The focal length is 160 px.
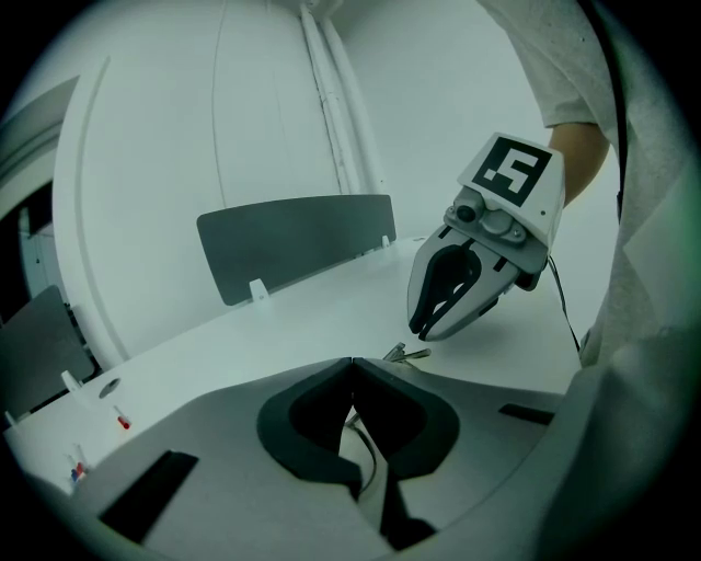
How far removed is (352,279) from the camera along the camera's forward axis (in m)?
0.433

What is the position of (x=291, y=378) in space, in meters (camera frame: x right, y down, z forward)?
(-0.029, 0.049, 0.072)

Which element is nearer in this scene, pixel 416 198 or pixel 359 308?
pixel 359 308

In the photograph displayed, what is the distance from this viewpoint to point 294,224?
471mm

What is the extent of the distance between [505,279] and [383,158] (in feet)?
3.248

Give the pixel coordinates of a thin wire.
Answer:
(363, 437)

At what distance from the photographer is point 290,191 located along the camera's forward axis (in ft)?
1.898

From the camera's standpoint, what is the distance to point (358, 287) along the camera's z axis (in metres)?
0.373

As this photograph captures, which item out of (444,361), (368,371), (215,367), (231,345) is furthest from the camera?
(231,345)

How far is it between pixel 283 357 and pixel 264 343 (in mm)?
59

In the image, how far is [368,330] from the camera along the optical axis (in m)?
0.222

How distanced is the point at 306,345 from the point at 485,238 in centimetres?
24.1

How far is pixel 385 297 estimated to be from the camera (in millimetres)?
304

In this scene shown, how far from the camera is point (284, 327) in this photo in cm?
27.0

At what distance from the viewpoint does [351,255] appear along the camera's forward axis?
64.8 cm

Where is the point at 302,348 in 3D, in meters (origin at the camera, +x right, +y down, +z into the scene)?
(-0.064, 0.094, 0.207)

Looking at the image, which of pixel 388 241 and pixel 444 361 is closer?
pixel 444 361

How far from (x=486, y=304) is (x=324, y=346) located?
18.6 cm

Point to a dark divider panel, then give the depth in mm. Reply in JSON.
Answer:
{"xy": [297, 244], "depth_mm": 487}
